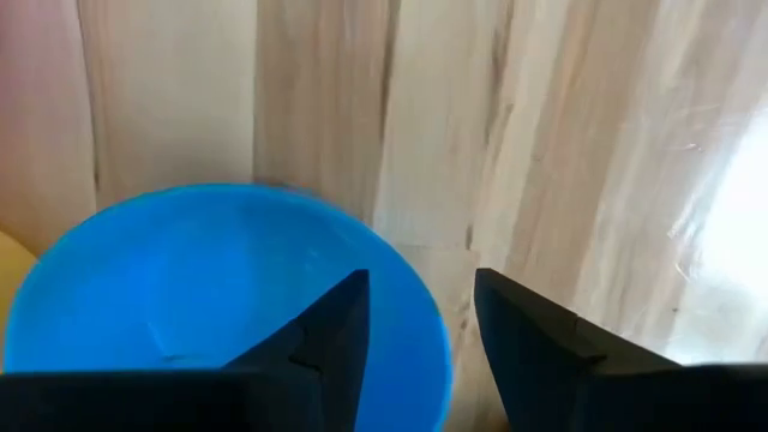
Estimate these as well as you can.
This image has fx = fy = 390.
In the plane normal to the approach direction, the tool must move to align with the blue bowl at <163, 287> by 9 cm left and 1 cm down.
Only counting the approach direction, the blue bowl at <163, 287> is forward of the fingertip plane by 2 cm.
